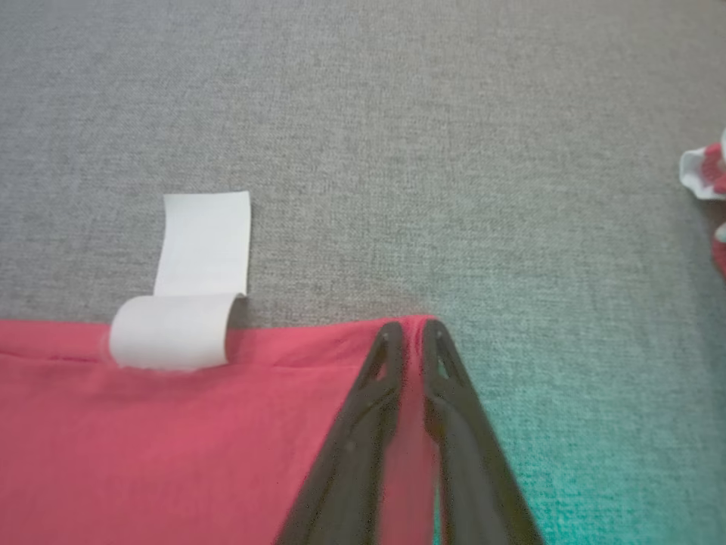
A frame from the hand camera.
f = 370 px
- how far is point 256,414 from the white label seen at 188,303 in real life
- It's about 3.4 cm.
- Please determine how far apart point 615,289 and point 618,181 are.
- Somewhere around 4.1 cm.
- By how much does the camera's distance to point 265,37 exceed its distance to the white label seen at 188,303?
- Point 265,37 is 5.6 cm farther back.
